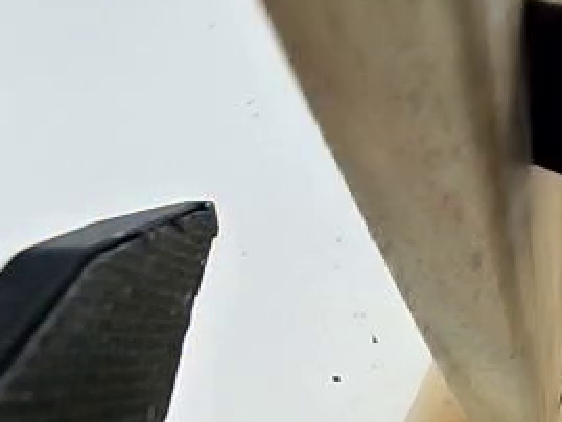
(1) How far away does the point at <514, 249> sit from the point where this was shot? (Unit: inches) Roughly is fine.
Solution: Around 3in
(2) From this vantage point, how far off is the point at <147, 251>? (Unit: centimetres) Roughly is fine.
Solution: Around 8cm
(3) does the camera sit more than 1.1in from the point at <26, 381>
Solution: Yes
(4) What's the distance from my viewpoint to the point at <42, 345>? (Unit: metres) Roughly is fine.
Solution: Around 0.07m
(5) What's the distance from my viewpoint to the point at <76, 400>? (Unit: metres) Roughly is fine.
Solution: Around 0.07m
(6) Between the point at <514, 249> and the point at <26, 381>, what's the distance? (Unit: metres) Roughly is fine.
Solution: Around 0.05m
